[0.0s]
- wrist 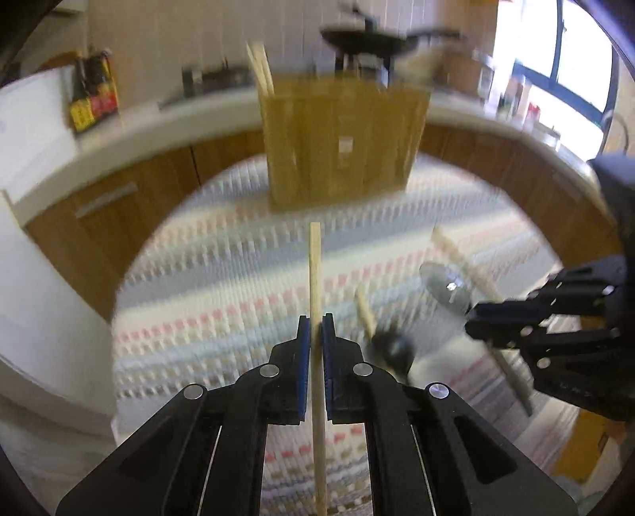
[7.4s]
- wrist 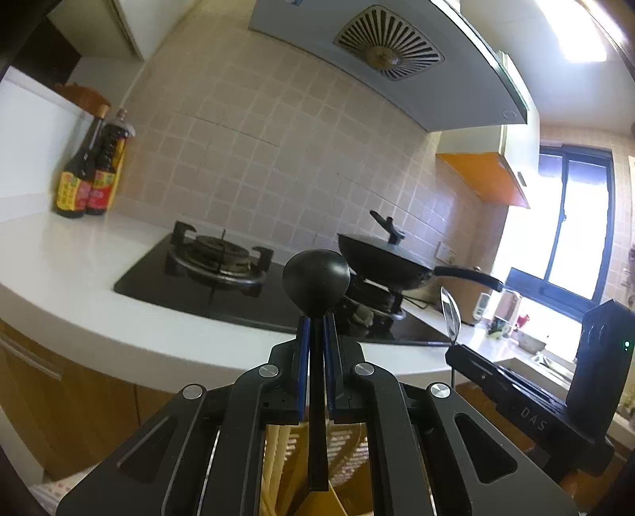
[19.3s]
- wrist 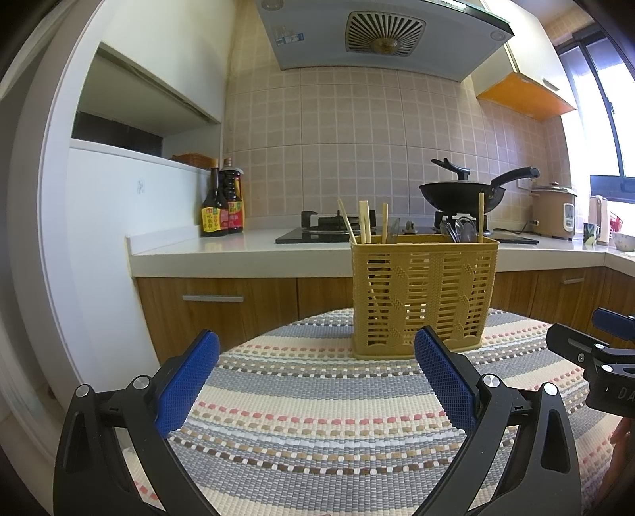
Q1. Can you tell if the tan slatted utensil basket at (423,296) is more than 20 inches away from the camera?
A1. no

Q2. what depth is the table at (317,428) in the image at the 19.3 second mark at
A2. Close to 7.3 inches.

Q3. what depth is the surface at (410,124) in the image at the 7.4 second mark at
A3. About 35.0 inches from the camera.

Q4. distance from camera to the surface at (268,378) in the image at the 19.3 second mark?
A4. Estimated at 10.1 inches.

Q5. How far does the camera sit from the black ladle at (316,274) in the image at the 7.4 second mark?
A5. It's 5.0 inches away.

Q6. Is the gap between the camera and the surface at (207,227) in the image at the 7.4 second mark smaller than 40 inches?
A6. yes

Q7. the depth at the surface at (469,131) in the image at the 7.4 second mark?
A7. Maybe 32.1 inches.

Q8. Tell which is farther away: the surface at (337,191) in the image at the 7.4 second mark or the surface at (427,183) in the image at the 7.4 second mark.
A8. That would be the surface at (427,183) in the image at the 7.4 second mark.

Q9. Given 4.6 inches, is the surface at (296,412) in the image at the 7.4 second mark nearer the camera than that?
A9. yes

